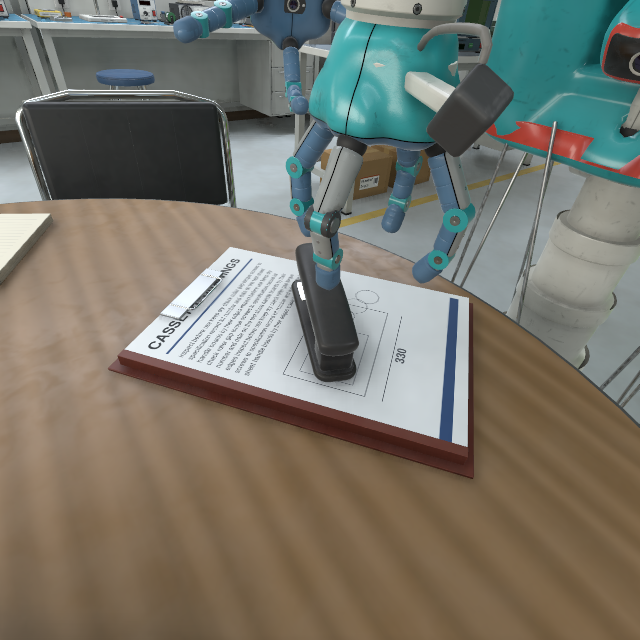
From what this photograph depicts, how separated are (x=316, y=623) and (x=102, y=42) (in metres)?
4.02

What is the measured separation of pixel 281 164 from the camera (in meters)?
3.00

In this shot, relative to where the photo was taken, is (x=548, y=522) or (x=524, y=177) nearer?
(x=548, y=522)

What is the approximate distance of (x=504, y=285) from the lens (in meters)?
1.85

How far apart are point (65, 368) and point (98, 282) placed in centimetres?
13.6

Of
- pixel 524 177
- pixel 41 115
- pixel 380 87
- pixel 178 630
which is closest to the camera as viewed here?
pixel 380 87

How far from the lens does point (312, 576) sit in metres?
0.23

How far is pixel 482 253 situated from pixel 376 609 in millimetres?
2112

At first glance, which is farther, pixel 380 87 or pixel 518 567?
pixel 518 567

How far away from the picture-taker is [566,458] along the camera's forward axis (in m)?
0.30

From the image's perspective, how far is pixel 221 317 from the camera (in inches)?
15.25

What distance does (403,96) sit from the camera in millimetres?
183

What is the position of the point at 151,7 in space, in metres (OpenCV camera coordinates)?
(-1.205, -2.234, 2.784)

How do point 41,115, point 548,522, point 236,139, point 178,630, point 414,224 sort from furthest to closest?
point 236,139 → point 414,224 → point 41,115 → point 548,522 → point 178,630

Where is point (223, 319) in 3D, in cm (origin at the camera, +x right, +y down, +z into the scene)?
(-9.5, 0.0, 38.5)

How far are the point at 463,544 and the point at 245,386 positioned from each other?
19.1 cm

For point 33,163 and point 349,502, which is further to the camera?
point 33,163

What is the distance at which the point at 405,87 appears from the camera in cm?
18.1

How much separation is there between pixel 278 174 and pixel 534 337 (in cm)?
269.6

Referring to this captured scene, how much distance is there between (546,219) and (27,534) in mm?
2886

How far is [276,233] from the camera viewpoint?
22.13 inches

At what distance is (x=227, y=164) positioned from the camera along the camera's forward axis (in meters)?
1.05

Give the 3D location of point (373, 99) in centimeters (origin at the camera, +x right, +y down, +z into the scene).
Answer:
(2.5, -10.5, 18.5)
